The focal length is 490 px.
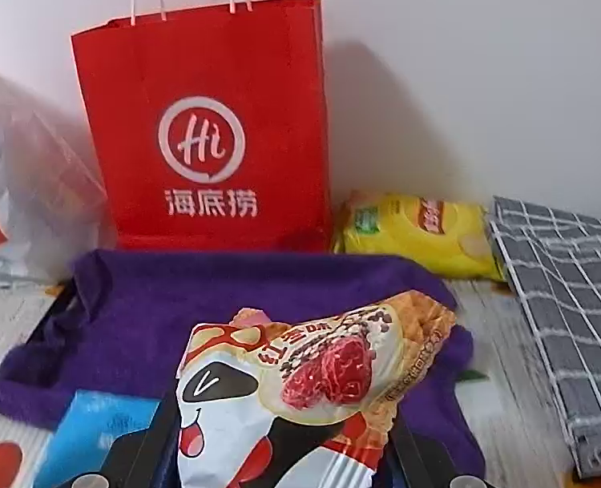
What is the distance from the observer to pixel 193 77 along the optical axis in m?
0.410

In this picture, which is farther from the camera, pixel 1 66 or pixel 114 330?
pixel 1 66

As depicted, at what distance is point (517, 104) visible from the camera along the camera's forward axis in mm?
521

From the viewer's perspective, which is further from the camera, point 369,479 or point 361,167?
point 361,167

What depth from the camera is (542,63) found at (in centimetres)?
49.3

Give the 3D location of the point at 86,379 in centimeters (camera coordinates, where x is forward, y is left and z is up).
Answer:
(38.8, 18.5, -11.6)

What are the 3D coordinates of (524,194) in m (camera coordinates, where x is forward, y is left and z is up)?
(0.571, -0.280, 0.064)

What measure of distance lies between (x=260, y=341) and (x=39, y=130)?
0.489 metres

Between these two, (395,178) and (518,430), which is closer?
(518,430)

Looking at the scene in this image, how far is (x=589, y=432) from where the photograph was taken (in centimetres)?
28.5

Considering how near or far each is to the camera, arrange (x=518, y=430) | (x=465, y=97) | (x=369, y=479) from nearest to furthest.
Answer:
(x=369, y=479), (x=518, y=430), (x=465, y=97)

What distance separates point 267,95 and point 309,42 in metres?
0.061

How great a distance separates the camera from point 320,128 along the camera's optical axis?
423 mm

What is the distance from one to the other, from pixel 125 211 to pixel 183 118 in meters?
0.125

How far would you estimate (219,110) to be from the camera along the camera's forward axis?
0.425 metres

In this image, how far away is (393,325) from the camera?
0.089 meters

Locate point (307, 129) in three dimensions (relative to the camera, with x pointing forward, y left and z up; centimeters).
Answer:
(42.4, -0.6, 10.0)

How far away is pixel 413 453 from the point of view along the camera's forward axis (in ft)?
0.274

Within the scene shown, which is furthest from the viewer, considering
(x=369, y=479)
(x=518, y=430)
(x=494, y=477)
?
(x=518, y=430)

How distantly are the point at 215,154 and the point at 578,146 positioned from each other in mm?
433

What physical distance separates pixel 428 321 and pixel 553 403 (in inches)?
12.98

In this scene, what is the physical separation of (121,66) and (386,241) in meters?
0.305

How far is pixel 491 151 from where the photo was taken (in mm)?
551
